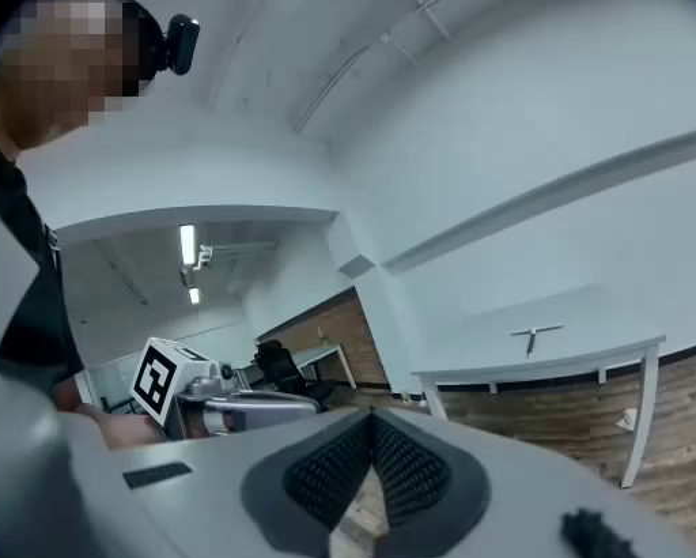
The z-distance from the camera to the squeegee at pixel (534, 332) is 0.623 m.
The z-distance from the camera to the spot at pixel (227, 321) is 5.789 m.
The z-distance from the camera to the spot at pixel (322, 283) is 2.806 m.
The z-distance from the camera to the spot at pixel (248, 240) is 3.833 m.
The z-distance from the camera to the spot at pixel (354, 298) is 2.576 m.
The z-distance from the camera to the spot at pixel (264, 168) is 1.680 m.
